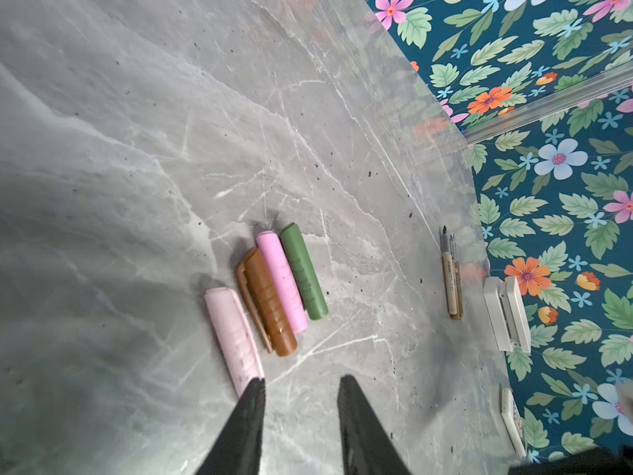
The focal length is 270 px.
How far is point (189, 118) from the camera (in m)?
0.140
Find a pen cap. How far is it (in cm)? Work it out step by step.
Location: (268, 288)
Edges: (245, 256), (284, 356)
Span in pixels = √((284 - 245)² + (356 - 256)²) = 107 px
True span ≈ 5.6 cm
Depth = focal length · true span / span in pixels = 270 · 5.6 / 107 = 14.1 cm
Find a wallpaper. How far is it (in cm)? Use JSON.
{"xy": [597, 206], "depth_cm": 57.6}
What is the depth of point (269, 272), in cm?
14.7
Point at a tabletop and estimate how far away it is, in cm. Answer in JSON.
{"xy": [104, 164], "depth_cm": 10.9}
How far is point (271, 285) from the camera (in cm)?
14.5
